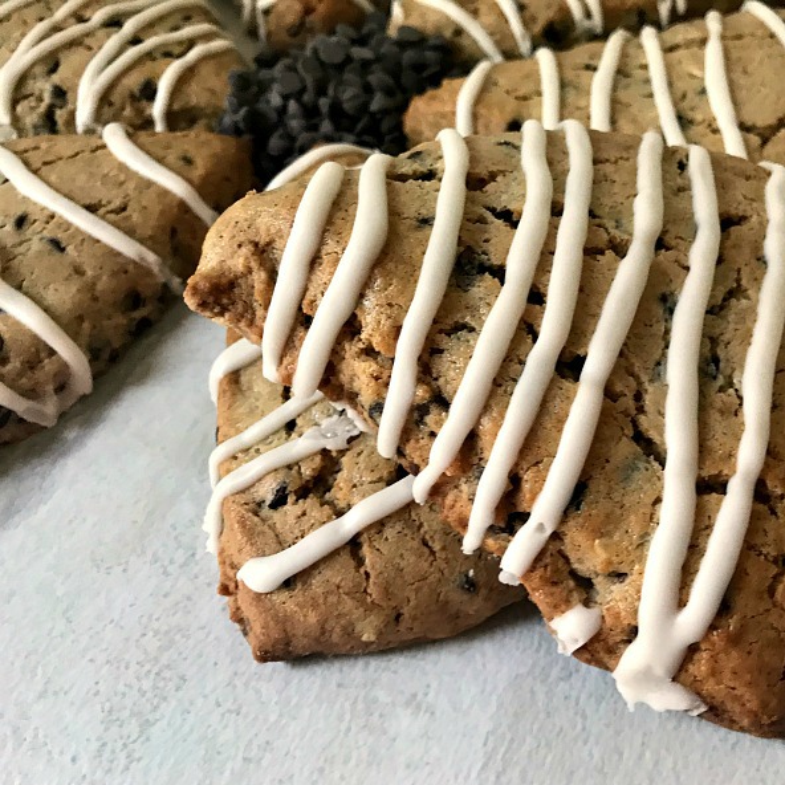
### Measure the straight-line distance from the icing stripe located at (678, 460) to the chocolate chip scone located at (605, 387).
0.5 inches

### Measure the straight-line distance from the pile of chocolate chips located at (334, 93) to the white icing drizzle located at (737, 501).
4.8 inches

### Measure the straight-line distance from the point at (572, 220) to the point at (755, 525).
1.9 inches

